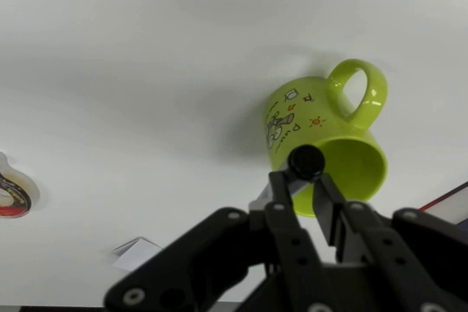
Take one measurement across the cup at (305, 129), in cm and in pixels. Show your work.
Real size ≈ 8.7 cm
Endpoints: (265, 129), (368, 129)
Apparent size = 368 − 265 = 103 px
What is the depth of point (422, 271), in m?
0.085
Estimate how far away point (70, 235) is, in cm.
42.2
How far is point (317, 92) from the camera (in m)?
0.265
